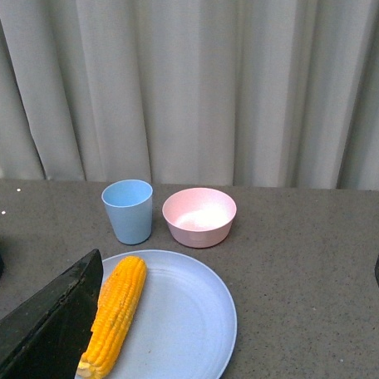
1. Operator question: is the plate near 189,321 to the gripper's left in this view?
Yes.
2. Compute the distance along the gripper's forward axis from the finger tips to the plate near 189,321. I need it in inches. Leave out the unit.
7.4
